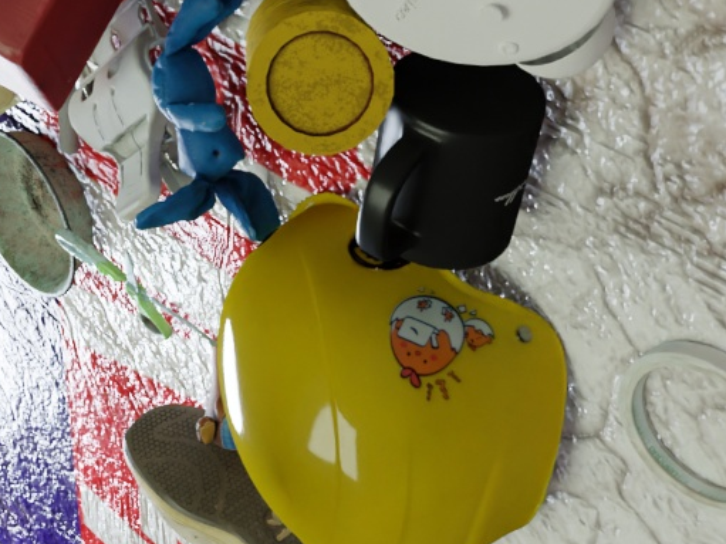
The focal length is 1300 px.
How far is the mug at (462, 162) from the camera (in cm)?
65.5
